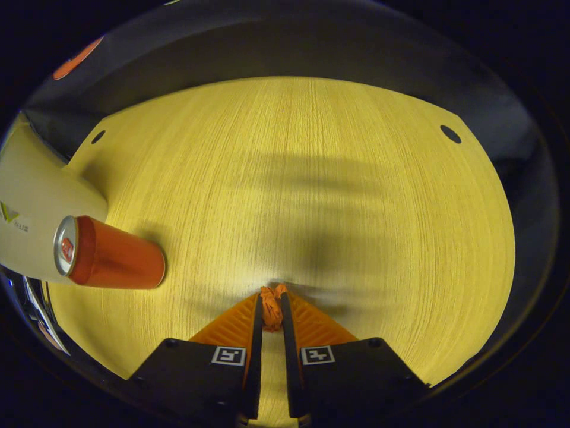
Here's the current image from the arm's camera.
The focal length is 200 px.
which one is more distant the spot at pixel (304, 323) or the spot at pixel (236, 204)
The spot at pixel (236, 204)
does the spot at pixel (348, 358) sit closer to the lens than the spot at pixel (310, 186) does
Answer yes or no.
Yes
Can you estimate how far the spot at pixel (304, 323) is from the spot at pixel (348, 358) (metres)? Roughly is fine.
Around 0.04 metres
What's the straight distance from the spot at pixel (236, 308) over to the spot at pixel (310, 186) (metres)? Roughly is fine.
Around 0.15 metres
